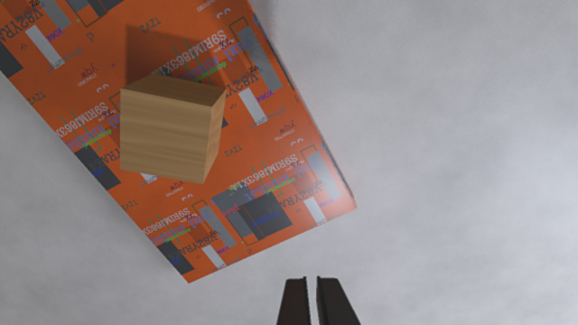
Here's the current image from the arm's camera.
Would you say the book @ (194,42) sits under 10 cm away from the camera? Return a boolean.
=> False
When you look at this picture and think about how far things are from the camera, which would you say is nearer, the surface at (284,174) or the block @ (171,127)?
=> The block @ (171,127).
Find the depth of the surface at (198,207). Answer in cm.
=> ~23.2 cm.
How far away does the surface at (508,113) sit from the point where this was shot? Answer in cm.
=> ~21.8 cm.
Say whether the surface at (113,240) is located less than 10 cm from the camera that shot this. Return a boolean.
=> False
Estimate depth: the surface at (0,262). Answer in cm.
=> ~26.6 cm.
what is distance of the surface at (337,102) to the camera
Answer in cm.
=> ~21.4 cm.
